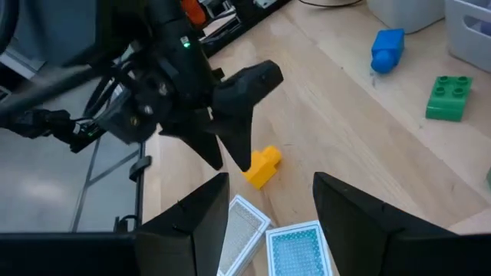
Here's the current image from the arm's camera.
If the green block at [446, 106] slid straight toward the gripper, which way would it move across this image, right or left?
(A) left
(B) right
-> (A)
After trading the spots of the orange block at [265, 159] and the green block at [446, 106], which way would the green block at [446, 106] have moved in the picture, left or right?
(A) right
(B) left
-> (B)
